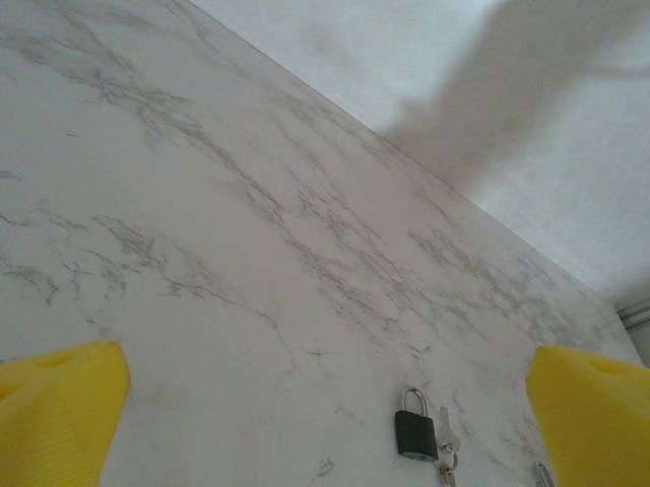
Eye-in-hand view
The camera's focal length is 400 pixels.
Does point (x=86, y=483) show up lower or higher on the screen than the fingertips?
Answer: Point (x=86, y=483) is lower in the 2D image.
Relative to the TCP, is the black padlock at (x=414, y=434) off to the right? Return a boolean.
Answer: true
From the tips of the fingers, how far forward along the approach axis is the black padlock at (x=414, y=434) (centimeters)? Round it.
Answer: The approach-axis offset between the TCP and the black padlock at (x=414, y=434) is 11 cm.
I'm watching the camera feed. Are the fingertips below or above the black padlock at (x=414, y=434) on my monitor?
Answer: The fingertips appear above the black padlock at (x=414, y=434) in the photo.
